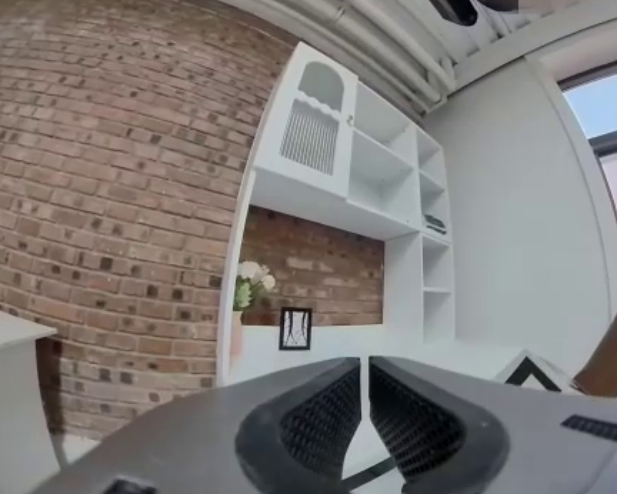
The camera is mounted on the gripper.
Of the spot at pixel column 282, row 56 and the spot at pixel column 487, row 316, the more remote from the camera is the spot at pixel column 282, row 56.
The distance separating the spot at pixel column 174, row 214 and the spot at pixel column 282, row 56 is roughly 1121 mm.
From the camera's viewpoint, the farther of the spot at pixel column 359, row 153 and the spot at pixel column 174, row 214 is the spot at pixel column 359, row 153.
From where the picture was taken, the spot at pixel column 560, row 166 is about 647 mm away.
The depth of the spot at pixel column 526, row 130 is 838 mm.
